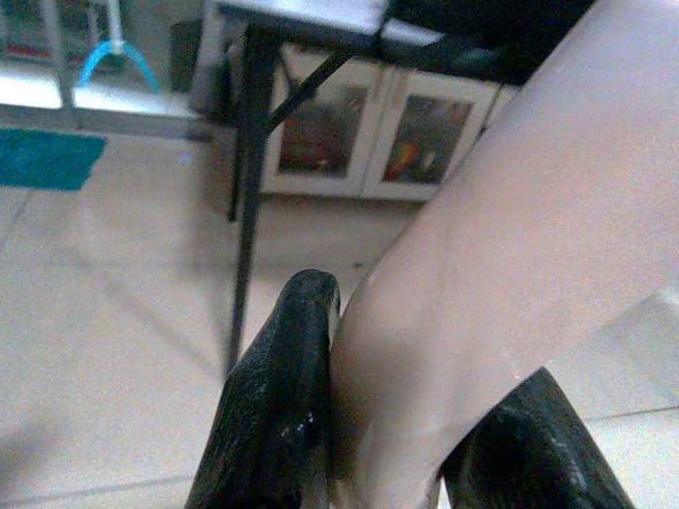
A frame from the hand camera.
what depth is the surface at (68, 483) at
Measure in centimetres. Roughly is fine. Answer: About 65 cm.
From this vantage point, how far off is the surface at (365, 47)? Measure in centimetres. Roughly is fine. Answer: Roughly 45 cm.
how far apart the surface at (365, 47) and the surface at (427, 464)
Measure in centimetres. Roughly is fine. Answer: The distance is about 46 cm.
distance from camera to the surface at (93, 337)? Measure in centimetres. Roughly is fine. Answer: It's about 82 cm away.
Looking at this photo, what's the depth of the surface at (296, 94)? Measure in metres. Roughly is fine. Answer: Approximately 0.61 m.
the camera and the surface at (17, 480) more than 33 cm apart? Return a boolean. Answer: true
